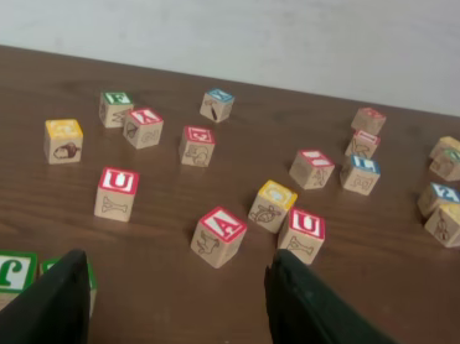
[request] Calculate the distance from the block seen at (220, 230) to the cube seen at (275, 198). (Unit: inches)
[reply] ~2.9 inches.
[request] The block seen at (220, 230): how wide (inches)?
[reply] ~1.5 inches.
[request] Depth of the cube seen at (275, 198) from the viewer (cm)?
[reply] ~35.7 centimetres.
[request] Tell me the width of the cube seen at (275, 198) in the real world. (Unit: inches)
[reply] ~1.2 inches.
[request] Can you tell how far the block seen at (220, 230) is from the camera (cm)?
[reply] ~30.9 centimetres.
